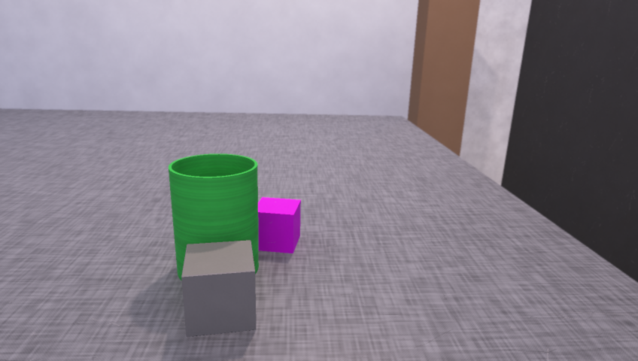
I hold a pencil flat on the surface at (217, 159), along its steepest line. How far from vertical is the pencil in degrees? 0 deg.
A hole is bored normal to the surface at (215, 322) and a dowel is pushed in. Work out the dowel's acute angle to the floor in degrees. 0 deg.
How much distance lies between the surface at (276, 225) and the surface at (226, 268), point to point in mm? 88 millimeters.
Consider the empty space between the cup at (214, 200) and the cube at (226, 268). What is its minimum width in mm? 8 millimeters.
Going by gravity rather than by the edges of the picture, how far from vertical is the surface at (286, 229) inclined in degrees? 0 deg.
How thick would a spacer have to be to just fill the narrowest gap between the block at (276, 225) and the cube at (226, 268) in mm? 53 millimeters.
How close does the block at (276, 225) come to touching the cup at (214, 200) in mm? 6 millimeters.
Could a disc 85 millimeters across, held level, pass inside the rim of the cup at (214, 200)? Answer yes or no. No.
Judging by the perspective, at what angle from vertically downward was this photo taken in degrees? 72 deg.
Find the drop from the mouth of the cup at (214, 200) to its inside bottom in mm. 62 millimeters.
